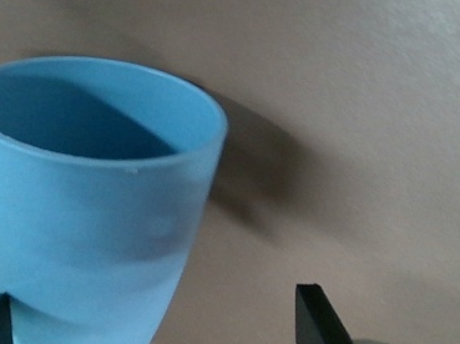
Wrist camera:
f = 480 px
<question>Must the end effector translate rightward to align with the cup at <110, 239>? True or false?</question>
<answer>False.</answer>
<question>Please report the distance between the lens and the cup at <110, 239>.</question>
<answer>0.132 metres.</answer>
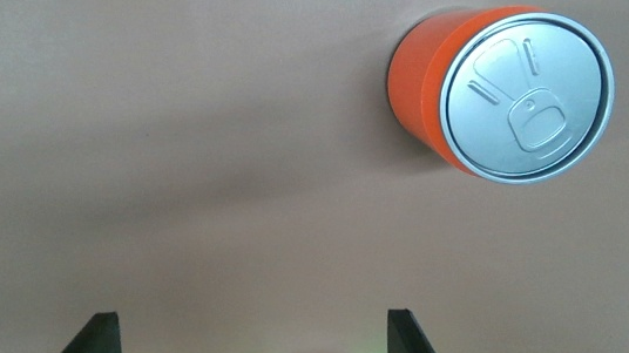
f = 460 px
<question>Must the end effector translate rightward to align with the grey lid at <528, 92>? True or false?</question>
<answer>True.</answer>
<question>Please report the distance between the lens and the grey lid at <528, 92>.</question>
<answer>0.424 metres.</answer>
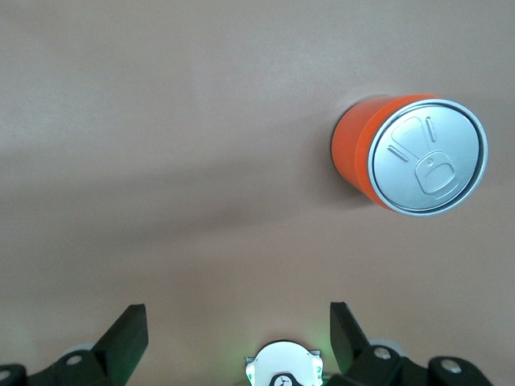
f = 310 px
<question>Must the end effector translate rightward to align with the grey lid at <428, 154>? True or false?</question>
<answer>True.</answer>
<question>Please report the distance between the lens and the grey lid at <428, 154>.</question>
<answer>0.424 metres.</answer>
